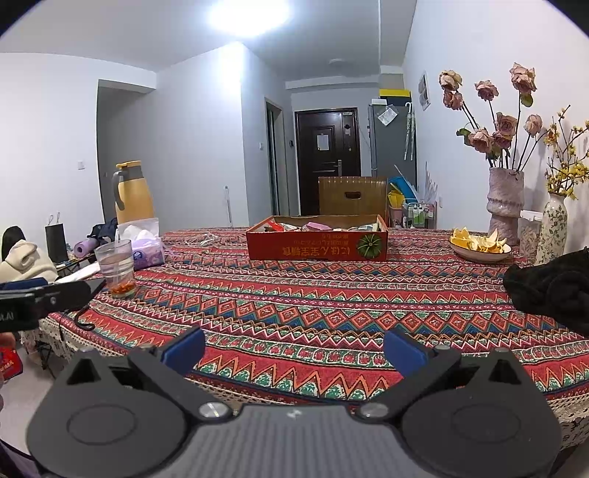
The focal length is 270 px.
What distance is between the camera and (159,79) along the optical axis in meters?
2.827

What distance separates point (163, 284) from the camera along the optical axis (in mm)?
527

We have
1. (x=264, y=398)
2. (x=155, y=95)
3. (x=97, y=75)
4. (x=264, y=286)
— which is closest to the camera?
(x=264, y=398)

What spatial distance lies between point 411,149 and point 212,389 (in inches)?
131.88

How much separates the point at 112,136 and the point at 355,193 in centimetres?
411.2

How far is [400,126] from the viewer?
2.797 metres

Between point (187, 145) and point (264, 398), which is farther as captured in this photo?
point (187, 145)

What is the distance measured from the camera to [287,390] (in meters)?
0.255

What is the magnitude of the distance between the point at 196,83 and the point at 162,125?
749 mm

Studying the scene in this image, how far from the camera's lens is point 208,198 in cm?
324.3

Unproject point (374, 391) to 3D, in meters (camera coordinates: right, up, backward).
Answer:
(0.077, -0.125, -0.242)

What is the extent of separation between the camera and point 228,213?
10.652 ft

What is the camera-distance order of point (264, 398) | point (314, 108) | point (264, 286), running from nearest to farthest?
1. point (264, 398)
2. point (264, 286)
3. point (314, 108)

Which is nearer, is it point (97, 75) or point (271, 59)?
point (97, 75)

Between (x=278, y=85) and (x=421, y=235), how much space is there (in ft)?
13.931

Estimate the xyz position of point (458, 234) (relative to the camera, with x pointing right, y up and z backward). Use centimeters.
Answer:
(43.2, 8.2, -63.4)

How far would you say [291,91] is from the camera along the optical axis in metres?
4.407

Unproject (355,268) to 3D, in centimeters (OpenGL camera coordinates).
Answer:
(12.3, -0.7, -56.1)

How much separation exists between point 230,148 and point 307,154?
7.431 ft

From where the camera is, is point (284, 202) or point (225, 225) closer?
point (225, 225)

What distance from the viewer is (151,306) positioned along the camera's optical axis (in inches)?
17.40

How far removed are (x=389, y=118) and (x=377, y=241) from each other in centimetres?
295.1

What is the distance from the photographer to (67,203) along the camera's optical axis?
1.990m
